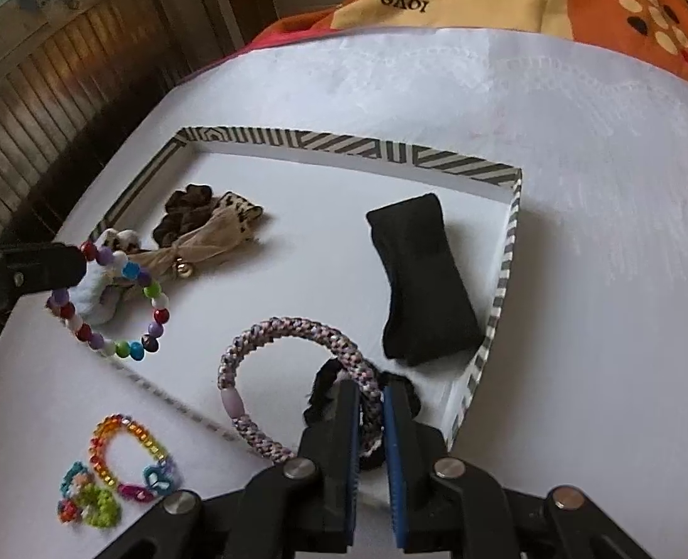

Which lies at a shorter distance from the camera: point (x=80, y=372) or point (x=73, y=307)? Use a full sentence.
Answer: In the depth comparison of point (x=80, y=372) and point (x=73, y=307), the closer one is point (x=73, y=307).
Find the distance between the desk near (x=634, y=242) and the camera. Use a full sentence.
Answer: Along the camera's viewing axis, the desk near (x=634, y=242) is 23.0 cm out.
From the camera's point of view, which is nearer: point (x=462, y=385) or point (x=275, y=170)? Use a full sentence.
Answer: Measured from the camera, the closer of point (x=462, y=385) and point (x=275, y=170) is point (x=462, y=385).
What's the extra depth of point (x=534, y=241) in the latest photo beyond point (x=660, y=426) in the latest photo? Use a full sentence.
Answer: Seen from the camera, point (x=534, y=241) in the latest photo lies further off than point (x=660, y=426) in the latest photo by about 8.8 cm.
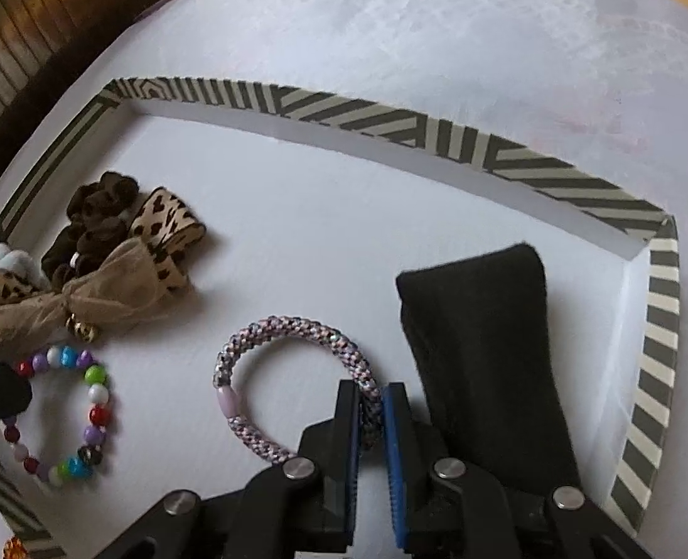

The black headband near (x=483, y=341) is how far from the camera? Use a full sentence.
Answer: In camera coordinates, the black headband near (x=483, y=341) has a depth of 10.4 cm.
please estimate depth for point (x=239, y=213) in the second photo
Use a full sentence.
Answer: From where the picture was taken, point (x=239, y=213) in the second photo is about 17.4 cm away.
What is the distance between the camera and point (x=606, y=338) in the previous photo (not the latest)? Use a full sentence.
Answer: By my estimate, point (x=606, y=338) in the previous photo (not the latest) is 19.9 cm from the camera.
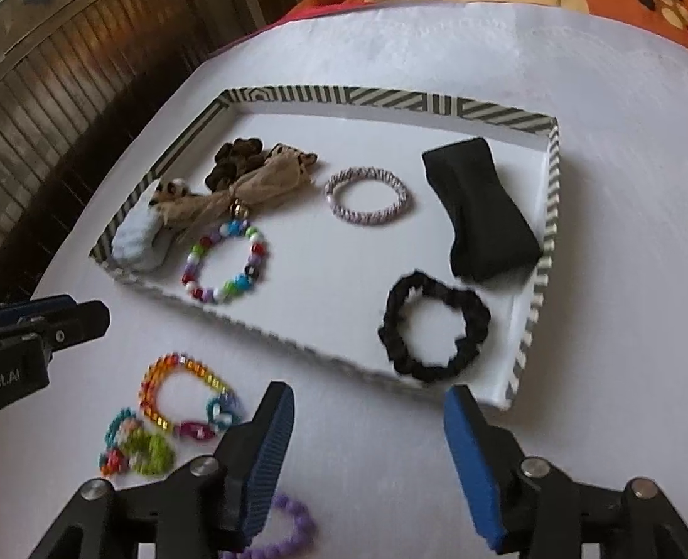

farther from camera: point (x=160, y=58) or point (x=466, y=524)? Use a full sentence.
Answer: Checking point (x=160, y=58) against point (x=466, y=524), the farther from the camera turns out to be point (x=160, y=58).
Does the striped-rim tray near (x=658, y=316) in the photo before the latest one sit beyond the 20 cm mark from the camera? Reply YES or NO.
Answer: NO
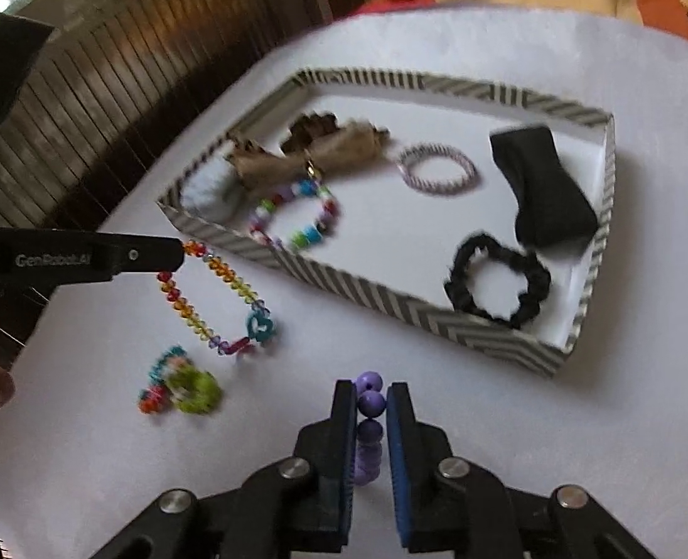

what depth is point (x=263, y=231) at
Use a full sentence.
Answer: The distance between the camera and point (x=263, y=231) comes out to 29.5 cm.
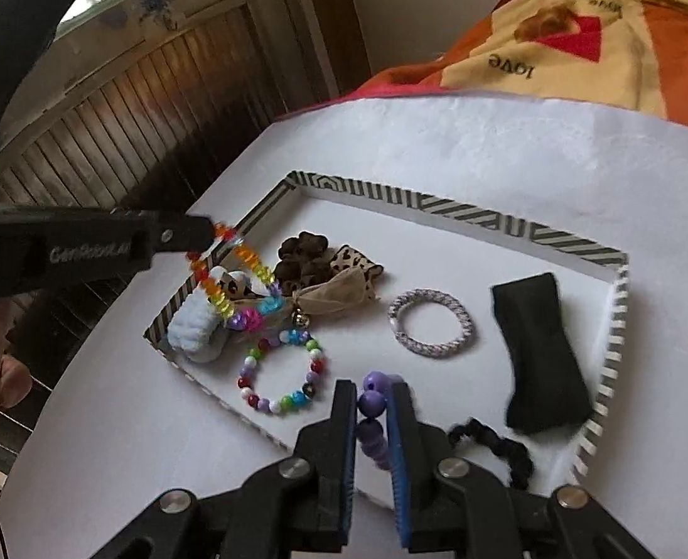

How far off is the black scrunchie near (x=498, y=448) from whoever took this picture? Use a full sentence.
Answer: Seen from the camera, the black scrunchie near (x=498, y=448) lies at a depth of 20.1 cm.
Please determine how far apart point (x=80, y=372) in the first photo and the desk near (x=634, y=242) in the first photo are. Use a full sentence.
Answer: The direct distance between point (x=80, y=372) in the first photo and the desk near (x=634, y=242) in the first photo works out to 45.2 cm.
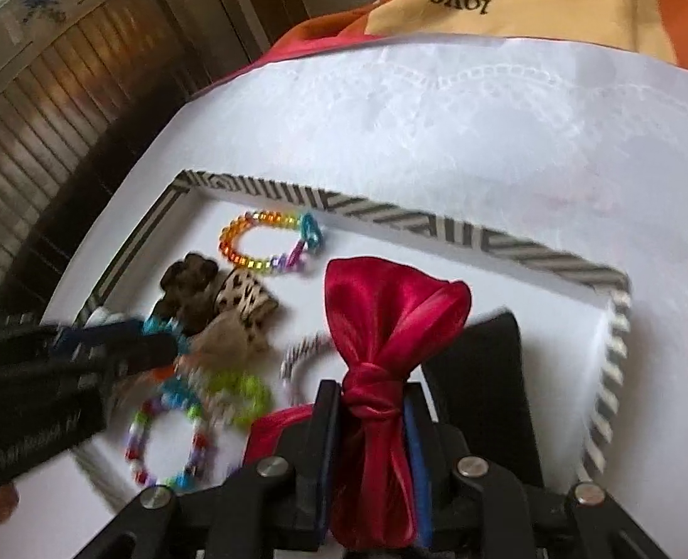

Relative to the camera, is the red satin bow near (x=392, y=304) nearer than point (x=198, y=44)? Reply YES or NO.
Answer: YES
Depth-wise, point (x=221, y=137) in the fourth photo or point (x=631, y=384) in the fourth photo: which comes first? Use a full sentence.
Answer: Looking at point (x=221, y=137) in the fourth photo and point (x=631, y=384) in the fourth photo, what sits nearer the lens is point (x=631, y=384) in the fourth photo.
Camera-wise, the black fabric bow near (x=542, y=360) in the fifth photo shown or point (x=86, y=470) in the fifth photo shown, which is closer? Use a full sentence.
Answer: Between point (x=86, y=470) in the fifth photo shown and the black fabric bow near (x=542, y=360) in the fifth photo shown, the nearer to the camera turns out to be the black fabric bow near (x=542, y=360) in the fifth photo shown.
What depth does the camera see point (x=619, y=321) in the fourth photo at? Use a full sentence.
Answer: The estimated depth of point (x=619, y=321) in the fourth photo from the camera is 18.4 cm.
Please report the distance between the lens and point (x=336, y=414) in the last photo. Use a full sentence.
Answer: Point (x=336, y=414) in the last photo sits 9.6 cm from the camera.
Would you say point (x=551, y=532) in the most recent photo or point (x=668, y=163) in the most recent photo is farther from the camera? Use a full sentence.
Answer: Looking at point (x=551, y=532) in the most recent photo and point (x=668, y=163) in the most recent photo, the one further back is point (x=668, y=163) in the most recent photo.
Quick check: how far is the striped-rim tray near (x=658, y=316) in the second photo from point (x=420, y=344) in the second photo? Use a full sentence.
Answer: The striped-rim tray near (x=658, y=316) in the second photo and point (x=420, y=344) in the second photo are 8.8 cm apart.
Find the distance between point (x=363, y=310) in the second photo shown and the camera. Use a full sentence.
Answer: The picture puts point (x=363, y=310) in the second photo shown at a depth of 14.5 cm.
